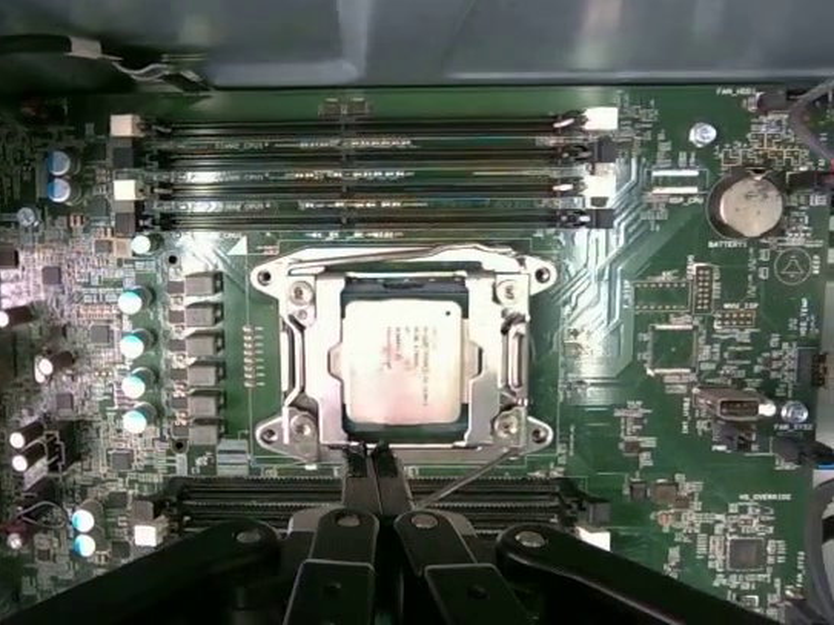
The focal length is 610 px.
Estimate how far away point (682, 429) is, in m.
0.21
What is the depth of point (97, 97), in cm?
20.6
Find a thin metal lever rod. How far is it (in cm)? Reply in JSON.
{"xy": [458, 484], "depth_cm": 20.4}
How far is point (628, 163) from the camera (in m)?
0.20
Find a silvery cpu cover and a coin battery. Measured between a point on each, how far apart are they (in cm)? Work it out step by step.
Silvery cpu cover: at (320, 366), depth ≈ 20.4 cm
Coin battery: at (745, 206), depth ≈ 19.6 cm
Difference across the image ≈ 14.8 cm
Depth difference = 20.4 - 19.6 = 0.8 cm
Straight-line distance = √(difference across the image² + depth difference²) = √(14.8² + 0.8²) = 14.8 cm
